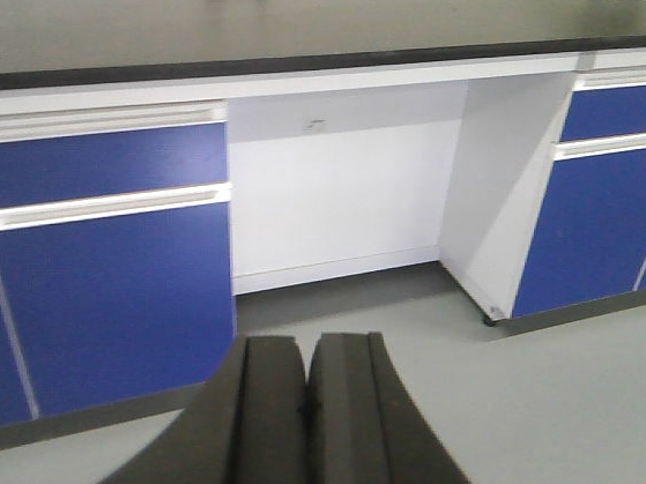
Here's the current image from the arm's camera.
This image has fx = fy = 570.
what is the distance from camera to the point at x=624, y=414 minus the distance to the point at x=213, y=305
In inches, please. Write numbers in words. Answer: seven inches
Distance of the point at x=172, y=322 from camera < 60 inches? Answer: yep
how far the point at x=346, y=438 from the point at x=283, y=61
In inches, please. Write numbers in words. Answer: thirty-three inches
Is the point at x=205, y=351 at less than 70 inches from the camera? Answer: yep
Which is at less depth: the point at x=346, y=438 or the point at x=283, y=61? Answer: the point at x=346, y=438
